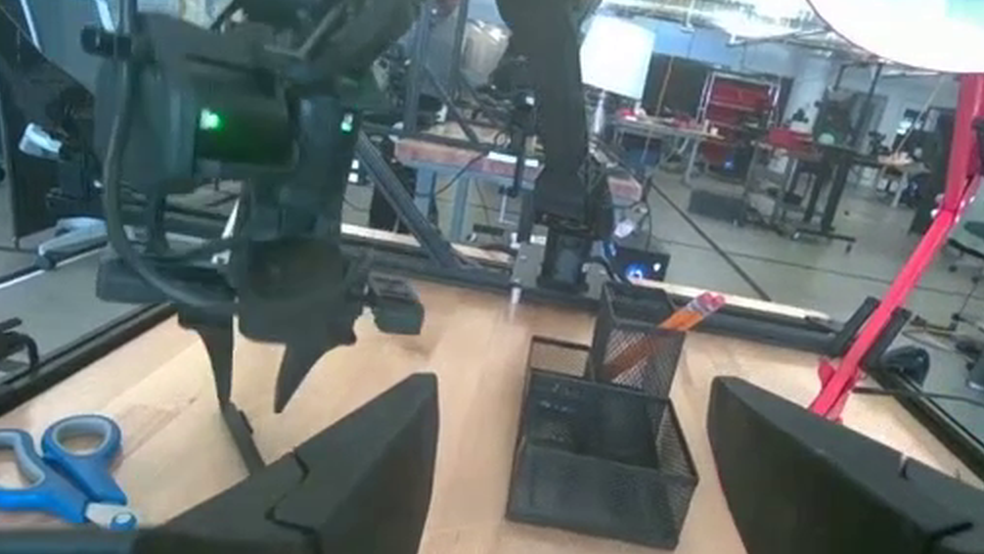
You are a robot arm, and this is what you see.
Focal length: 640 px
Q: To turn away from the blue-handled scissors, should the wrist camera pan right or left?
A: right
Q: If the blue-handled scissors must leave the photo by the nearest side, which way does it travel, left or right?
A: left
